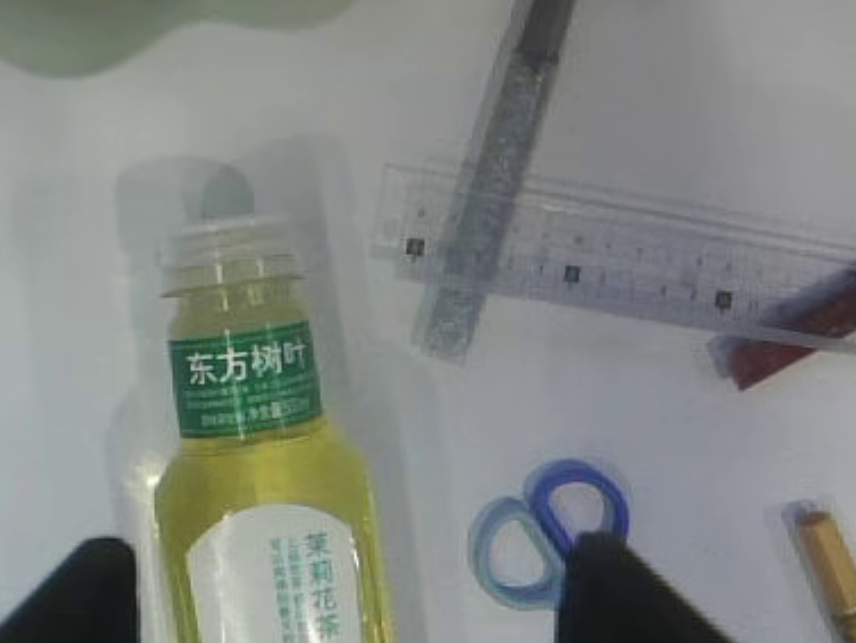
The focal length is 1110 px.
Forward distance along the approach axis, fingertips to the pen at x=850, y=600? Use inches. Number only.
8.2
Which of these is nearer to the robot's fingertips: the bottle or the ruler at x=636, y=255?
bottle
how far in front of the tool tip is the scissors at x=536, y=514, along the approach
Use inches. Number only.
8.3
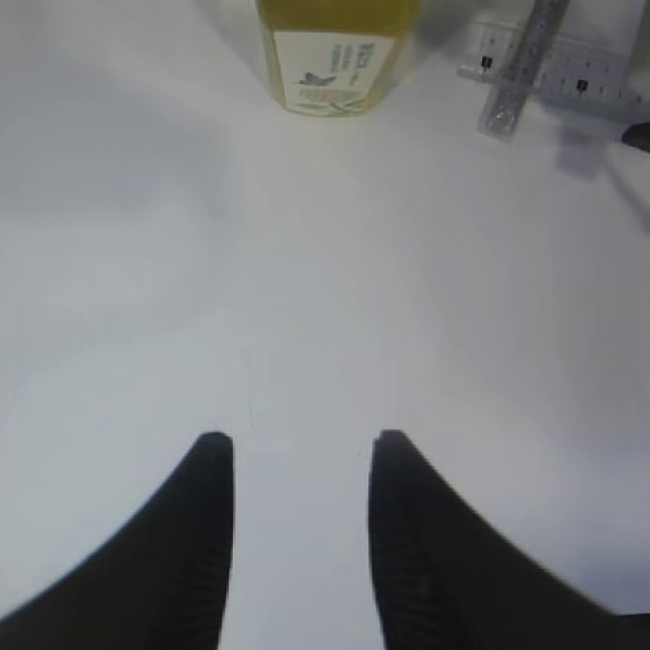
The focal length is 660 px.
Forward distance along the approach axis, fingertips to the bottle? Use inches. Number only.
6.6
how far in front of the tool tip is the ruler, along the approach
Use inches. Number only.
10.9
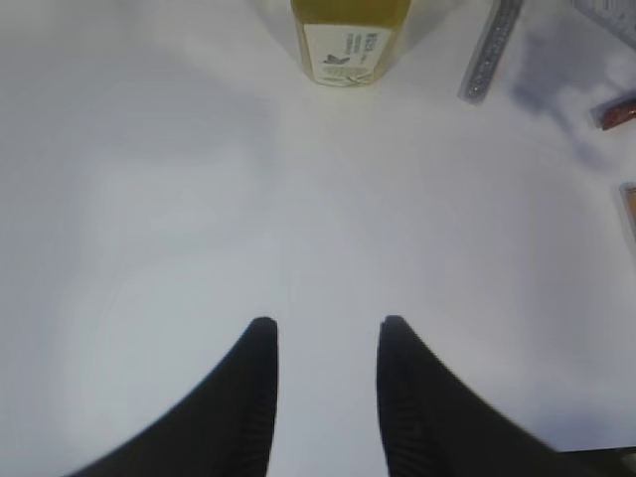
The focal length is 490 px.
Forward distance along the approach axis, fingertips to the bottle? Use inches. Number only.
6.6
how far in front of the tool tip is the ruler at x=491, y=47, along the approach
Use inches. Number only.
10.8
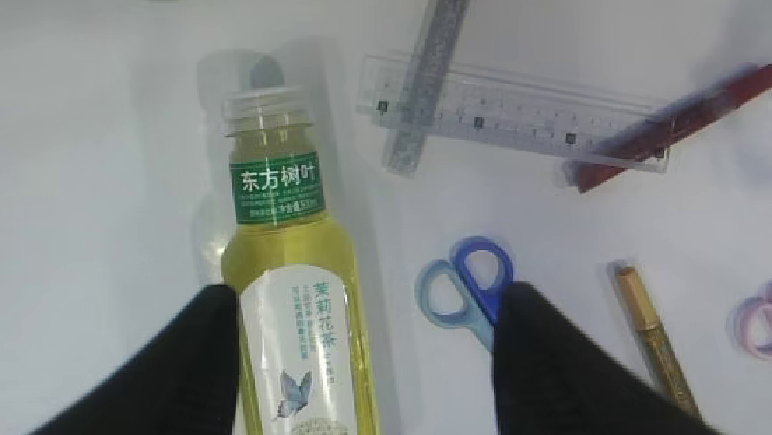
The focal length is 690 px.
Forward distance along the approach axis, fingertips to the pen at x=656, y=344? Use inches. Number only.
8.2
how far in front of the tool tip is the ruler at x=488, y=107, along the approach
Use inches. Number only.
9.6
